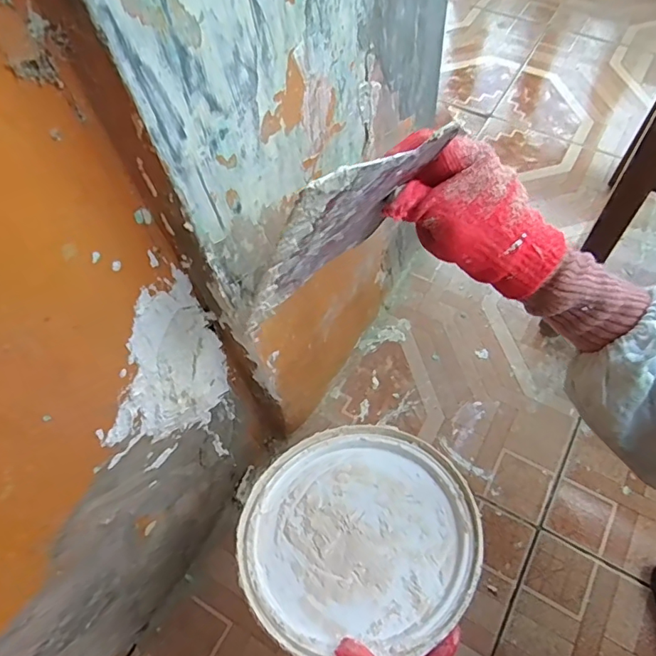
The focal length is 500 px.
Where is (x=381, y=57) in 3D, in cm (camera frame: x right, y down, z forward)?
(3.9, -19.6, 36.5)

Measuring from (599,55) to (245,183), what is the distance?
958mm

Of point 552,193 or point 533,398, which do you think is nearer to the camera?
point 533,398

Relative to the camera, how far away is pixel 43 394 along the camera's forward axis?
265 millimetres

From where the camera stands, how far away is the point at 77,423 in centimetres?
29.6

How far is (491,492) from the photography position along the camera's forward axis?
1.817ft

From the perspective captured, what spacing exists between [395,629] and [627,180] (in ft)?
1.281

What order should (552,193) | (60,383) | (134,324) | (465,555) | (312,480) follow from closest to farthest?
(60,383) < (134,324) < (465,555) < (312,480) < (552,193)

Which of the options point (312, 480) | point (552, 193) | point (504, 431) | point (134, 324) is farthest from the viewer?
point (552, 193)

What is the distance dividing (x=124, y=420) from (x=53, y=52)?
21.5cm

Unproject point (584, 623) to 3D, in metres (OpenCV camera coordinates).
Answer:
(0.255, 0.294, 0.486)

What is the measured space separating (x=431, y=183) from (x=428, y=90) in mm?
223

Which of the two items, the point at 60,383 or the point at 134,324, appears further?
the point at 134,324

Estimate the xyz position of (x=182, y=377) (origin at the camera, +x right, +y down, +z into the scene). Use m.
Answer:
(-0.104, 0.036, 0.366)

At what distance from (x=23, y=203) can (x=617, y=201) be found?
0.441m

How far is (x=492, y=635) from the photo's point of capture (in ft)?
1.599

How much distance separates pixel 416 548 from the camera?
364 mm

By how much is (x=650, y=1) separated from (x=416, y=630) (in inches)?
48.96

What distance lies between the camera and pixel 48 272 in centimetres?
23.5

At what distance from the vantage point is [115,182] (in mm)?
246

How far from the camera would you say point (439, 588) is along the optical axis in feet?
1.129

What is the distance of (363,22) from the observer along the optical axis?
323 millimetres

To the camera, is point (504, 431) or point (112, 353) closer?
point (112, 353)
